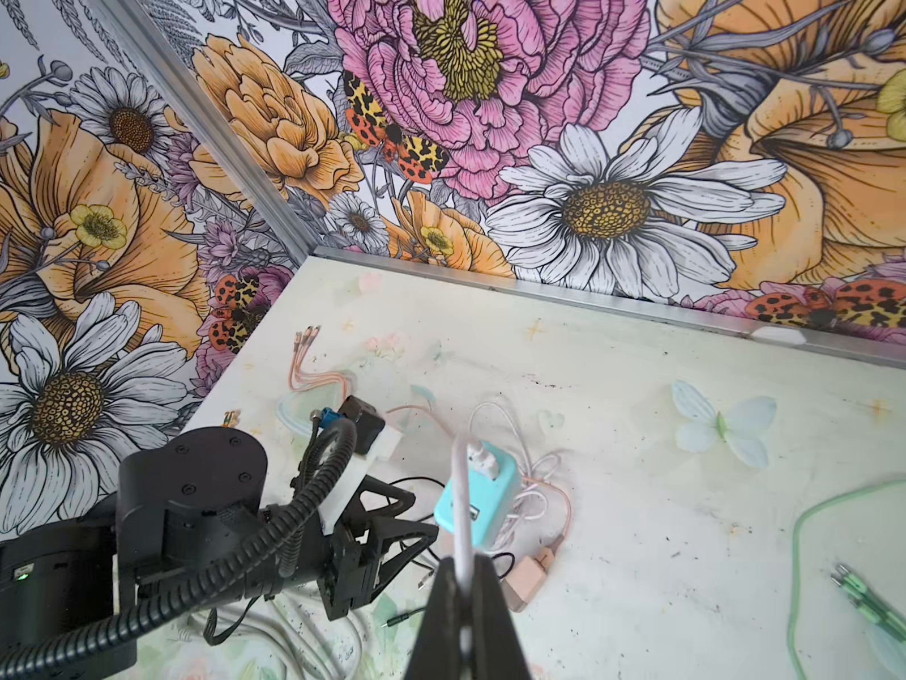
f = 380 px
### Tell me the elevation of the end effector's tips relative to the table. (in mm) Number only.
361

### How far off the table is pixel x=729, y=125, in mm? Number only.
224

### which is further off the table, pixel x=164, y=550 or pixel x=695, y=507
pixel x=164, y=550

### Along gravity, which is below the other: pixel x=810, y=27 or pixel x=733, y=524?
pixel x=733, y=524

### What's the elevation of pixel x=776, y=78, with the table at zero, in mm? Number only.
259

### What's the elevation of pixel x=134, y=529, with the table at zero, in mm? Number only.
306

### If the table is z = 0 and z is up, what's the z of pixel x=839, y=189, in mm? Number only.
170

